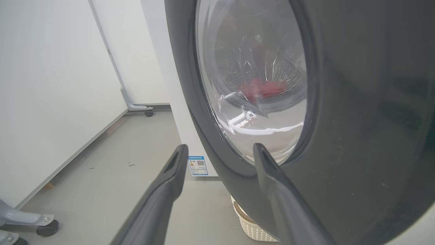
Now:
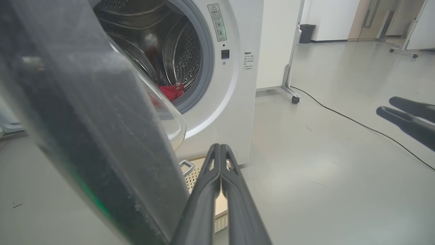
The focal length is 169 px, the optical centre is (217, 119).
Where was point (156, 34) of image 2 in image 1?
[263, 34]
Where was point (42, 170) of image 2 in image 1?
[152, 143]
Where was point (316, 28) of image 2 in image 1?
out of view
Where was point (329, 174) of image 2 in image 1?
out of view
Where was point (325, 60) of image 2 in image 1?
out of view
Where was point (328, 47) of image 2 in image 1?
out of view
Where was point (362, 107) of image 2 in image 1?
out of view
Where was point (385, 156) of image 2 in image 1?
out of view
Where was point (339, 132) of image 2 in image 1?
out of view
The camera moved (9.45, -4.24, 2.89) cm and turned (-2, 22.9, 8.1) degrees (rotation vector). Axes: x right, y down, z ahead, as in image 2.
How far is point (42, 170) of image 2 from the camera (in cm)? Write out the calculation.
Same point in image 1: (152, 143)
Lens distortion: too large to triangulate
Estimated depth ≈ 69.6 cm
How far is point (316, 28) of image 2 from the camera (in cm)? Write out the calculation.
Same point in image 1: out of view, so can't triangulate
Estimated depth ≈ 281.1 cm
